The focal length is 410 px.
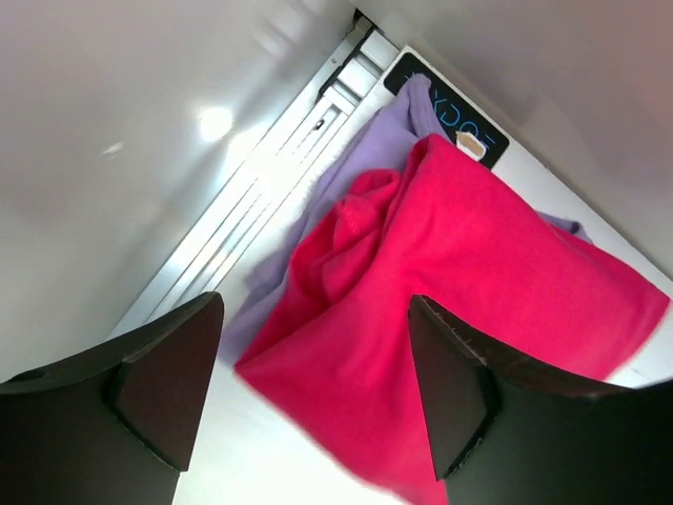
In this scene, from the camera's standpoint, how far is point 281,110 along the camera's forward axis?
34.1 cm

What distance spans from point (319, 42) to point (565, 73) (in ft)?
0.597

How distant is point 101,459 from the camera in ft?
0.242

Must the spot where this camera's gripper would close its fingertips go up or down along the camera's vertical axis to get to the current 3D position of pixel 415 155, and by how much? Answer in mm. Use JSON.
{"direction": "up", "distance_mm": 81}

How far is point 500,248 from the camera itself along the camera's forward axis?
0.803ft

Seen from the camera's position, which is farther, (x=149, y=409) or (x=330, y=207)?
(x=330, y=207)

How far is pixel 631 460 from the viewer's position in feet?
0.146

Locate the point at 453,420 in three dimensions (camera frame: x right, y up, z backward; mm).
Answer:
(29, -38, -97)

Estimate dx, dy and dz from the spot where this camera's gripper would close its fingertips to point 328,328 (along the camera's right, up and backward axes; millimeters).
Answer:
(5, -24, -84)

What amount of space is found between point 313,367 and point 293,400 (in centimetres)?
2.6

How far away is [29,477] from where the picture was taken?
0.061 m

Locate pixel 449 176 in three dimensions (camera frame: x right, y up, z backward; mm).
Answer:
(70, 46, -238)

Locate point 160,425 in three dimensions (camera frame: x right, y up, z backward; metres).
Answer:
(-0.040, -0.041, -0.098)

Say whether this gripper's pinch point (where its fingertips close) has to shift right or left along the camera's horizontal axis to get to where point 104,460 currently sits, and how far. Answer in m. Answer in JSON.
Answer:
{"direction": "left", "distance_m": 0.036}

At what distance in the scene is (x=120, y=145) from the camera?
27.1 cm

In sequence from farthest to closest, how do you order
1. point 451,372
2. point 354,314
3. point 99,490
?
1. point 354,314
2. point 451,372
3. point 99,490

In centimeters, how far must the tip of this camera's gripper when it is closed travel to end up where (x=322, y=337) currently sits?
9.0

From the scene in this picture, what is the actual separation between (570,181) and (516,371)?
1.029 feet

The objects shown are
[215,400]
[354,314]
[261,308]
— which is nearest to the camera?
[354,314]

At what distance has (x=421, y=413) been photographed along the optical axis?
9.36 inches

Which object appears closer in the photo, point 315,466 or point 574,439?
point 574,439

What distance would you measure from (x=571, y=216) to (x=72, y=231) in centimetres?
37.7

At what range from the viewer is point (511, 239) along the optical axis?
0.246 m

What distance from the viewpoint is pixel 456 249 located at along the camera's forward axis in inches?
9.43

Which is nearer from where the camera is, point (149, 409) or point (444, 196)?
point (149, 409)

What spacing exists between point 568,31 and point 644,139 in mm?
86

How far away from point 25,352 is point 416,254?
0.917ft
